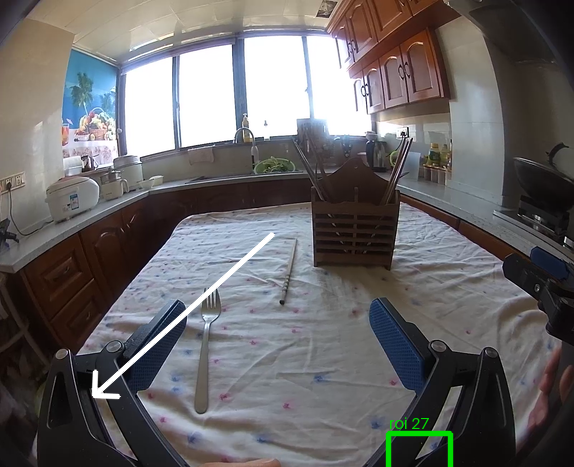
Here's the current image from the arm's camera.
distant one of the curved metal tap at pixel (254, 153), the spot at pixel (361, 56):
the curved metal tap at pixel (254, 153)
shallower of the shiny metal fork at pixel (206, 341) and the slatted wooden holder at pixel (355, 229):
the shiny metal fork
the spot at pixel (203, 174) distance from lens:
70 in
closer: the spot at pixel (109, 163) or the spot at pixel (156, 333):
the spot at pixel (156, 333)
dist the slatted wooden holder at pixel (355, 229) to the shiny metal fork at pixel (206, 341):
11 in
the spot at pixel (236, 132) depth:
58 in
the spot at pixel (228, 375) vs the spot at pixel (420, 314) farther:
the spot at pixel (420, 314)
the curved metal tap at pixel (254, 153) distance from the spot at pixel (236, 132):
10 in
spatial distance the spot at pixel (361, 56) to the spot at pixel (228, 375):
64 in
